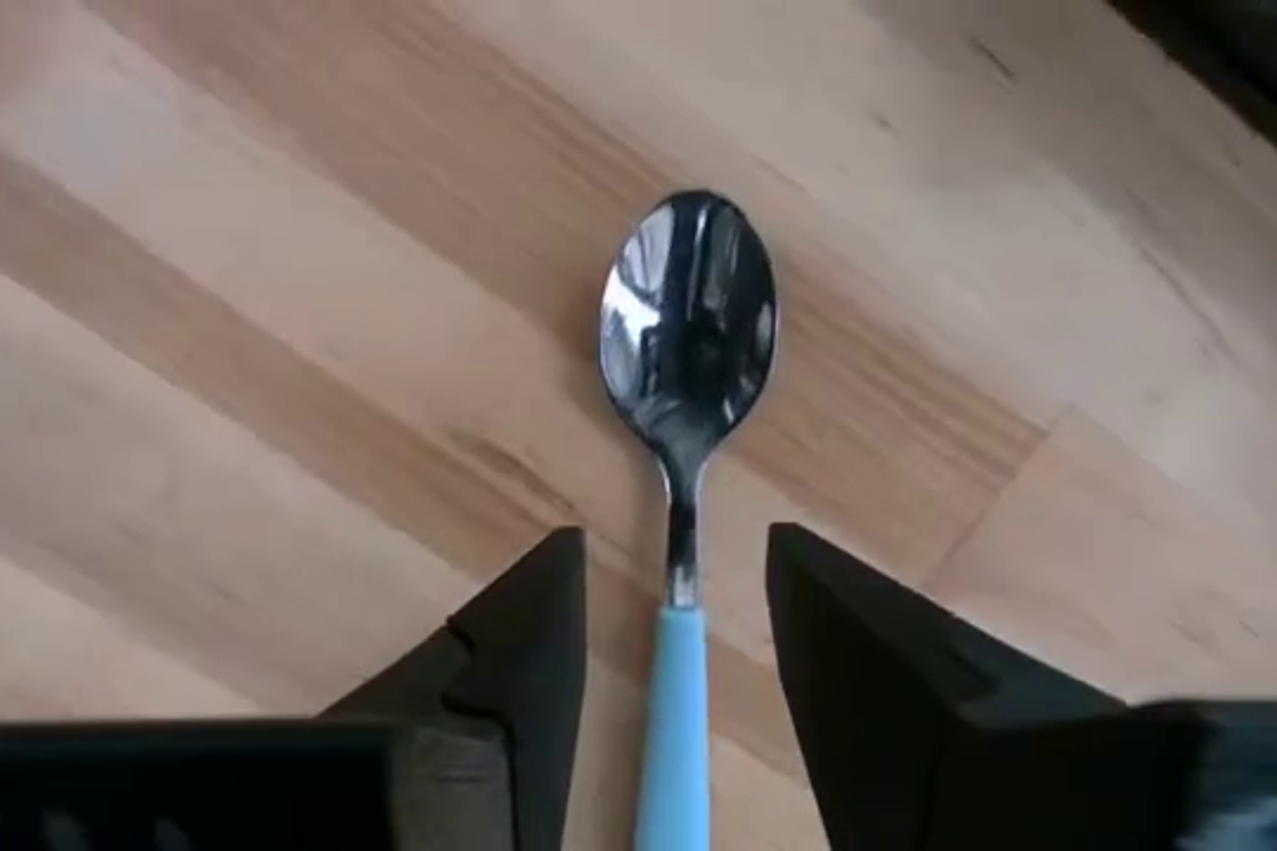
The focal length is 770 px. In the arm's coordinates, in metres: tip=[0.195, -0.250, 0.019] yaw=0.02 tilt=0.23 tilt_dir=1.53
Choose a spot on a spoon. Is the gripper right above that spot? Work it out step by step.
Spoon: pixel (686, 299)
Where the gripper would land: (665, 505)
Gap right in the picture ≈ 0.003 m
Gap up in the picture ≈ 0.038 m
Picture right, in the arm's axes = (cos(yaw), sin(yaw)) = (cos(0.02), sin(0.02)) = (1.000, 0.020)
Picture up, in the arm's axes = (-sin(yaw), cos(yaw)) = (-0.020, 1.000)
Move = gap right × picture right + gap up × picture up = 0.003 × (1.000, 0.020) + 0.038 × (-0.020, 1.000) = (0.002, 0.038) m
Goal = tip + move = (0.195, -0.250) + (0.002, 0.038) = (0.197, -0.212) m
Distance to move = √(0.002² + 0.038²) = 0.038 m
Lined up (within 0.02 m)? 0.038 ≥ 0.02, so no
